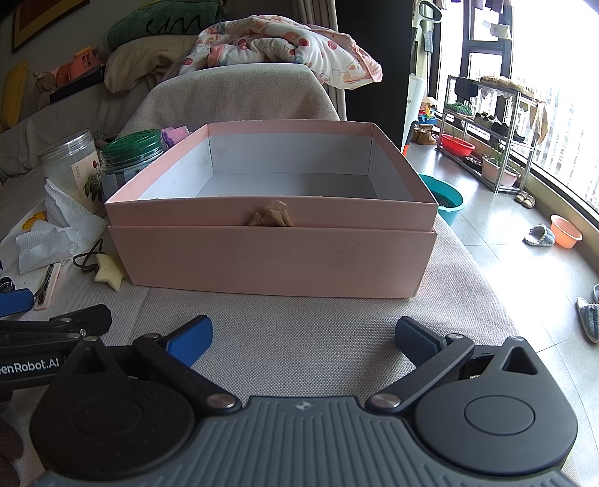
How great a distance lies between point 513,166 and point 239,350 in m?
2.321

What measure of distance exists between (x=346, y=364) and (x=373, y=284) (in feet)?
0.169

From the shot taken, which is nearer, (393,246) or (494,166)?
(393,246)

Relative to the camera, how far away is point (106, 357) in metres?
0.064

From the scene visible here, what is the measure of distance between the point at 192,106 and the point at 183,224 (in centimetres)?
29.0

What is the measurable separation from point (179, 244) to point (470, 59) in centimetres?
320.5

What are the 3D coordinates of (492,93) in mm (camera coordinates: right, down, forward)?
(1620, -1374, 1682)

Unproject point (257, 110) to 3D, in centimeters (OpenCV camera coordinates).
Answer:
(-6.4, -19.9, 34.8)

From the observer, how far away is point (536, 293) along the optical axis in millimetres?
879

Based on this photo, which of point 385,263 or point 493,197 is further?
point 493,197

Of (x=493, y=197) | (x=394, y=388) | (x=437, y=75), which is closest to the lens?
(x=394, y=388)

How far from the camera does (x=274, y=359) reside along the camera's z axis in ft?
0.460

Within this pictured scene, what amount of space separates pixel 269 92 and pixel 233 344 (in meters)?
0.326

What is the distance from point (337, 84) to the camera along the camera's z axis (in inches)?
20.79

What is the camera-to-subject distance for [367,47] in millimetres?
692

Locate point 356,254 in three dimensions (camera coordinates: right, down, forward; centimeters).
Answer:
(2.9, 0.0, 15.1)

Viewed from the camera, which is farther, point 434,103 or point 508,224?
point 434,103

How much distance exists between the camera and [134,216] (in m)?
0.142

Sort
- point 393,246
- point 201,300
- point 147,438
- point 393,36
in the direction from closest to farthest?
point 147,438 < point 393,246 < point 201,300 < point 393,36

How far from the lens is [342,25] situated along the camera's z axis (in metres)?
0.626

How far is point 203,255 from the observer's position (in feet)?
0.511

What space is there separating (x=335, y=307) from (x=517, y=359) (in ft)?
0.374

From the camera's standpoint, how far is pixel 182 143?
234 millimetres
